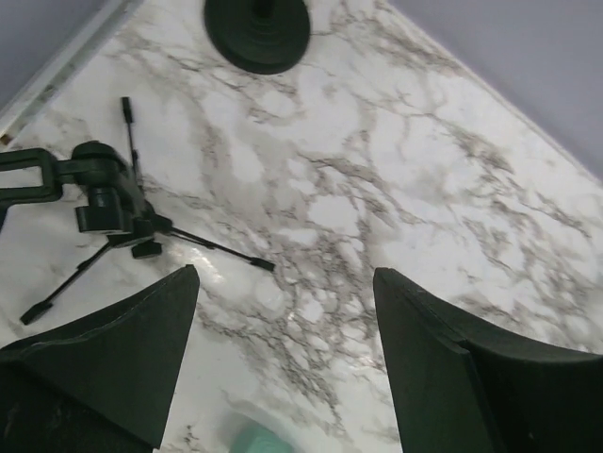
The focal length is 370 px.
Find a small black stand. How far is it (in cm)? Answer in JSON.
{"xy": [262, 35], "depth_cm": 36.1}
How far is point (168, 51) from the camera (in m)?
0.347
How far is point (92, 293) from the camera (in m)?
0.303
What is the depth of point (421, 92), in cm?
42.8
